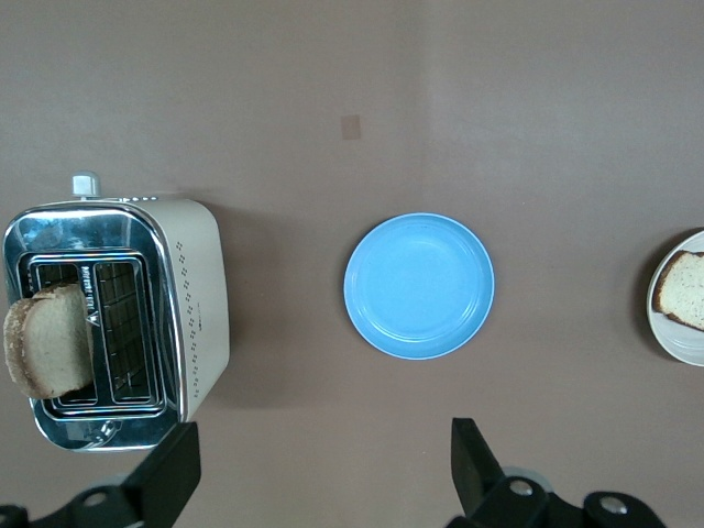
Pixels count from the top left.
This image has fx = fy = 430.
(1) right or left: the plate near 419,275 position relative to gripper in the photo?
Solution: Right
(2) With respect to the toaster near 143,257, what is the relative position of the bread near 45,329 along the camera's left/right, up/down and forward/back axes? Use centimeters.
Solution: 8.1 cm to the left; 6.4 cm down; 1.3 cm back
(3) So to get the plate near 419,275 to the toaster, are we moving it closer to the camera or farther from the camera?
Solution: Closer
